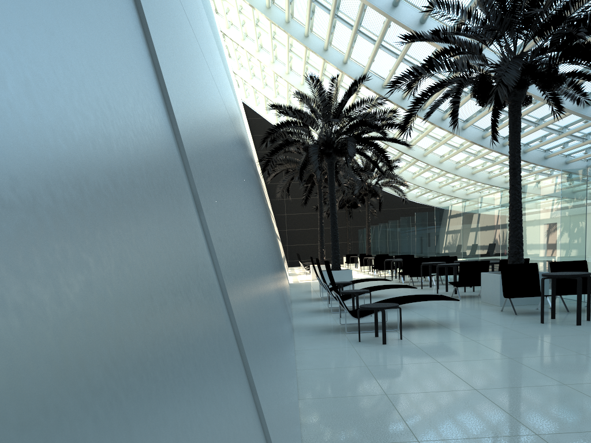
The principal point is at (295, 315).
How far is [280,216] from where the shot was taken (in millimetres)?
40280

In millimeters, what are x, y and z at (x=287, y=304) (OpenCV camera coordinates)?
(-154, -199, 9270)

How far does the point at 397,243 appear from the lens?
26.9 m

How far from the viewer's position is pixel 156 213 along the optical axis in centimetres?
123

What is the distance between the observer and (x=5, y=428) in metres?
0.45

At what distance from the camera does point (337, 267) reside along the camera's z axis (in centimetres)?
1622

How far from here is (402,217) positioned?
23936 mm

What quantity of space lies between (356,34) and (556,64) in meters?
11.4

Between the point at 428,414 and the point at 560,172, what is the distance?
2426 centimetres

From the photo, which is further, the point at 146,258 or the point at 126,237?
the point at 146,258

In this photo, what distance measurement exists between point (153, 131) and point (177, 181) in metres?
0.20

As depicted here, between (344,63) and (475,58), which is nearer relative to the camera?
(475,58)

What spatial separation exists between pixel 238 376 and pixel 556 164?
24.0m

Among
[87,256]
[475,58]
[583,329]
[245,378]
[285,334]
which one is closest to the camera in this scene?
[87,256]

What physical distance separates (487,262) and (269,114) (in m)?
31.2

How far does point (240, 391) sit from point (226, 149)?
9.98ft

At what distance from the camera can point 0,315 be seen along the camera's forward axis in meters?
0.48

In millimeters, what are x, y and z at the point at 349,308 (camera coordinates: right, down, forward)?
(1193, -137, 11123)

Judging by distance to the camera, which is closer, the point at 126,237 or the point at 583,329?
the point at 126,237

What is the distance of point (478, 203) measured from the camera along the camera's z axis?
1548 centimetres

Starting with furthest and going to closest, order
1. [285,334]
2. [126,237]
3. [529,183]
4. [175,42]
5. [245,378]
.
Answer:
[529,183] → [285,334] → [175,42] → [245,378] → [126,237]

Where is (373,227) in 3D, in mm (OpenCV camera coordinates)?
(5001, -5642, 32416)

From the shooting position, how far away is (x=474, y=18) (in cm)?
941
